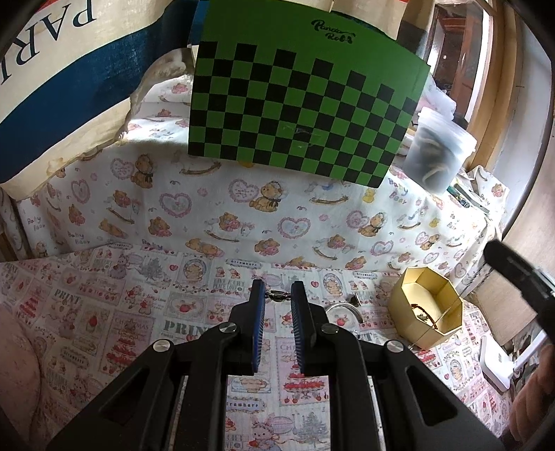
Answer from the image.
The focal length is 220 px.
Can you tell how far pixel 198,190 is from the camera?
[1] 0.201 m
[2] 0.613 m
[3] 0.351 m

1

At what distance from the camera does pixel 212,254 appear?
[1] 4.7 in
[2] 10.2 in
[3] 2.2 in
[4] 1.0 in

2

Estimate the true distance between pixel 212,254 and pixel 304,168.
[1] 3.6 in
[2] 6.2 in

2

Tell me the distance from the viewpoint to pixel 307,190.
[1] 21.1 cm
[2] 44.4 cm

1

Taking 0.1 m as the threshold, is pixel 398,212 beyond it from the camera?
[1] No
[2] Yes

2

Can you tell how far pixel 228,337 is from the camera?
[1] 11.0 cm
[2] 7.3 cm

2

